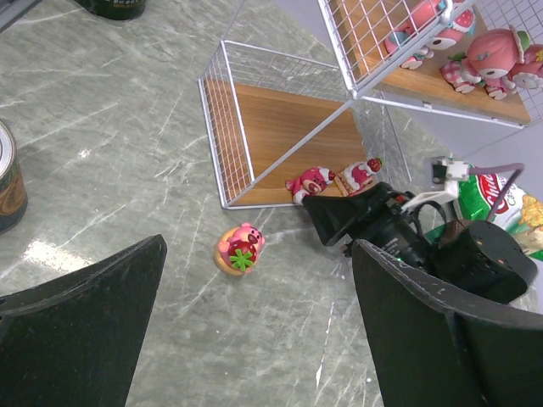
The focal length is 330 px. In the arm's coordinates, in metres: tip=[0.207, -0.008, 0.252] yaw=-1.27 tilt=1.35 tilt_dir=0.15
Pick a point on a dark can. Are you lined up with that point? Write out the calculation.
Dark can: at (13, 199)
Spot straight below the gripper: (138, 304)
Gap right in the picture ≈ -0.121 m
Gap up in the picture ≈ 0.067 m
Picture right, in the arm's axes = (cos(yaw), sin(yaw)) = (cos(-1.27), sin(-1.27)) = (0.296, -0.955)
Picture up, in the arm's axes = (-sin(yaw), cos(yaw)) = (0.955, 0.296)
Move = gap right * picture right + gap up * picture up = -0.121 * (0.296, -0.955) + 0.067 * (0.955, 0.296) = (0.028, 0.135) m
Target = tip + move = (0.207, -0.008) + (0.028, 0.135) = (0.235, 0.127) m
Distance to move = sqrt(0.028^2 + 0.135^2) = 0.138 m
Lined up (within 0.02 m)? 0.138 >= 0.02, so no
